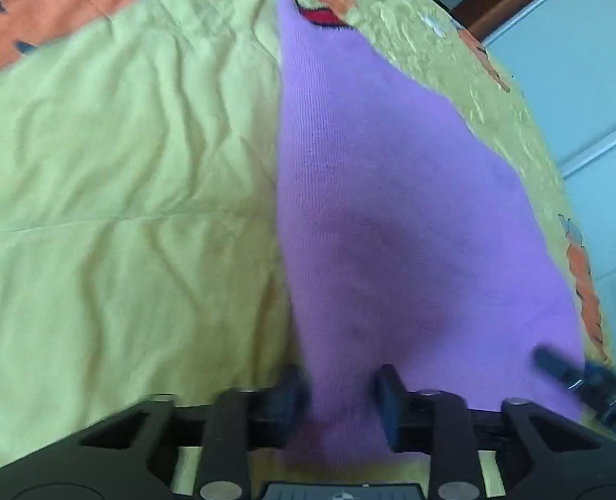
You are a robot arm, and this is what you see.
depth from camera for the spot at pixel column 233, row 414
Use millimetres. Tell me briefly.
Its depth is about 89mm.
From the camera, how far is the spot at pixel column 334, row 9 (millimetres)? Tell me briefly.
350mm from the camera.
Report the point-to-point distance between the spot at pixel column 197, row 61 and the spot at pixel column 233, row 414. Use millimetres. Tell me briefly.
Just about 187mm.
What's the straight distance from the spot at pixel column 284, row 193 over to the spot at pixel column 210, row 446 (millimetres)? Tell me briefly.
Approximately 128mm.
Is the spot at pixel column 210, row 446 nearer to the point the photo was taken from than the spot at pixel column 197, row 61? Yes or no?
yes
